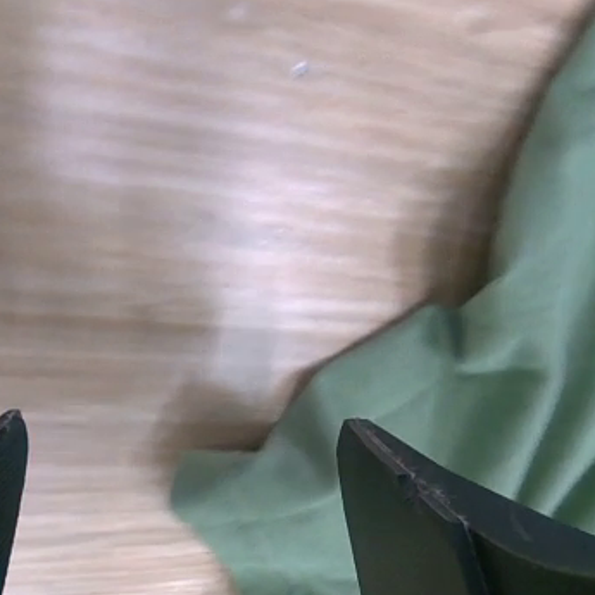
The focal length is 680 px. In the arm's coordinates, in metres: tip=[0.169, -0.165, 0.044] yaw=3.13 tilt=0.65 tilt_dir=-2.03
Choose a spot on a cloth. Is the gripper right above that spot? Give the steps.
Cloth: pixel (587, 387)
Where the gripper would land: (148, 378)
Offset right in the image ~ 0.139 m
Offset up in the image ~ -0.013 m
Image right, in the arm's axes = (cos(yaw), sin(yaw)) = (cos(3.13), sin(3.13)) = (-1.000, 0.012)
Image up, in the arm's axes = (-sin(yaw), cos(yaw)) = (-0.012, -1.000)
Move = offset right * image right + offset up * image up = 0.139 * (-1.000, 0.012) + (-0.013) * (-0.012, -1.000) = (-0.139, 0.015) m
Target = tip + move = (0.169, -0.165) + (-0.139, 0.015) = (0.030, -0.150) m
Distance to move = sqrt((-0.139)**2 + 0.015**2) = 0.140 m
Lined up (within 0.02 m)? 0.140 >= 0.02, so no
